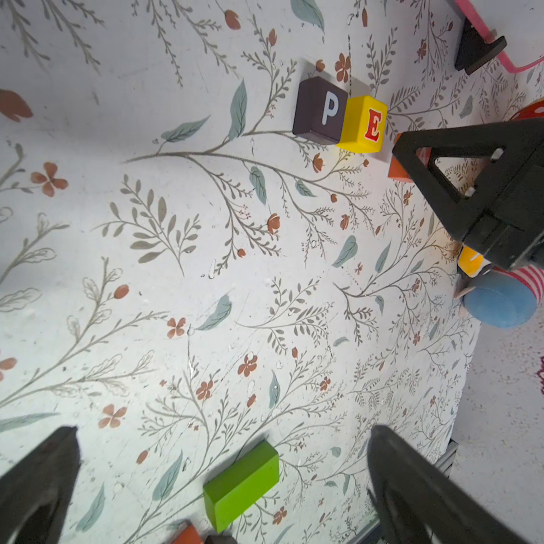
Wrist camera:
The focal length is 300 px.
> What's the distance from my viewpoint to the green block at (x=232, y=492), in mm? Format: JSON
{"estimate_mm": 212}
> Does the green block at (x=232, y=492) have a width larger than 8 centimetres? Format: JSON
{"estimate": false}
